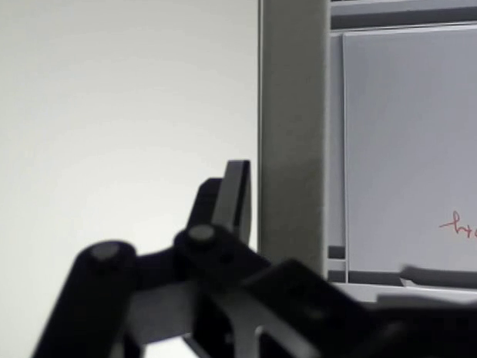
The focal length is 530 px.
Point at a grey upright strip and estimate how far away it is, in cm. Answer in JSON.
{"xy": [293, 68], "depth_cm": 13.2}
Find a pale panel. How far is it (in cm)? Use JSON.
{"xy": [92, 68], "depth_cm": 85.6}
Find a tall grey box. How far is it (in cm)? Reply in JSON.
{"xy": [458, 130], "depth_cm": 74.0}
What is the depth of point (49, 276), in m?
0.88
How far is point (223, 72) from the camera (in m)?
0.79
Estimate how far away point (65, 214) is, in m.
0.87
